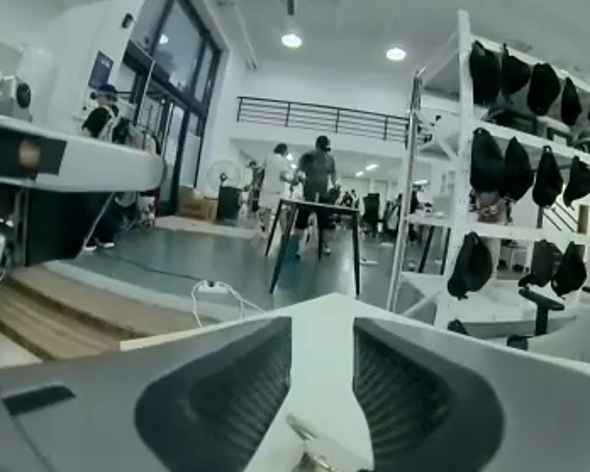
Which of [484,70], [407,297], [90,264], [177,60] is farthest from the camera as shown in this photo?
[177,60]

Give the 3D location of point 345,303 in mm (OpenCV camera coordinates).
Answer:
(160, 222, 833)

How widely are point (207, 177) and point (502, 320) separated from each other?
641.8cm

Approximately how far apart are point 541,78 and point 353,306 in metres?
1.29

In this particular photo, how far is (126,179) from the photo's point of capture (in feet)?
0.44

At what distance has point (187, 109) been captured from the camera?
506.8 centimetres

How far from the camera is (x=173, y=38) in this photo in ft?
12.81

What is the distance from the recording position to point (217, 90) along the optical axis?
226.70 inches

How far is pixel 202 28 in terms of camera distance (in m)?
4.63

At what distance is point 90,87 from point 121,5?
47.56 inches

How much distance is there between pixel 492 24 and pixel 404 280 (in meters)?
2.25

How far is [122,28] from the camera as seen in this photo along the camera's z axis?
237.6cm

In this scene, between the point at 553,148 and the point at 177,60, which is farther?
the point at 177,60

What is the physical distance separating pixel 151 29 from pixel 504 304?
575.3cm

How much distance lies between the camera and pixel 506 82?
756 mm

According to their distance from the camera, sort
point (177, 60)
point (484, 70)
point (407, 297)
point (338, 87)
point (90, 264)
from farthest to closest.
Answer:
point (338, 87), point (177, 60), point (90, 264), point (407, 297), point (484, 70)

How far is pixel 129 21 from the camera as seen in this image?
238.9 cm

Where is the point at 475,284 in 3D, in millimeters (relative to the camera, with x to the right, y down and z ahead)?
(676, 207, 852)

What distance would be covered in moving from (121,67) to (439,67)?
174.84 inches

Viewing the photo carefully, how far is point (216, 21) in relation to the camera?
4.45 meters

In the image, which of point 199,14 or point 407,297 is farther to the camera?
point 199,14

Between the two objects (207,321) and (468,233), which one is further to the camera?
(207,321)

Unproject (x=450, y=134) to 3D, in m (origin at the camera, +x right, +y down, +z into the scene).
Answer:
(0.744, -0.463, 1.032)
